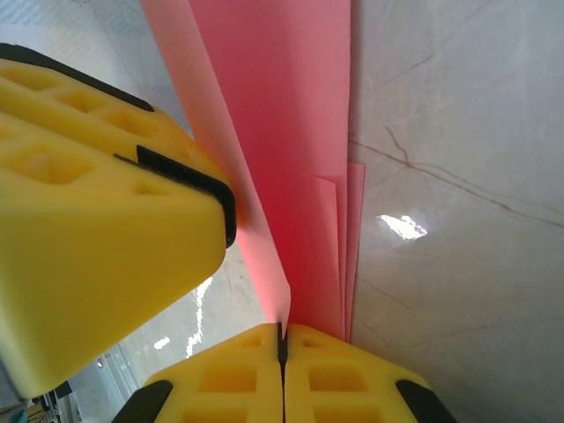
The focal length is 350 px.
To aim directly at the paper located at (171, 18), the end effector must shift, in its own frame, up.
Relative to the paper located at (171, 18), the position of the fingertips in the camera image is lower.
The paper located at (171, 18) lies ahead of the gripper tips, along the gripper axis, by 4.6 centimeters.
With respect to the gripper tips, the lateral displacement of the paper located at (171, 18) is 3.2 centimeters left.
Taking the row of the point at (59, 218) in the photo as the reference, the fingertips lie below it.
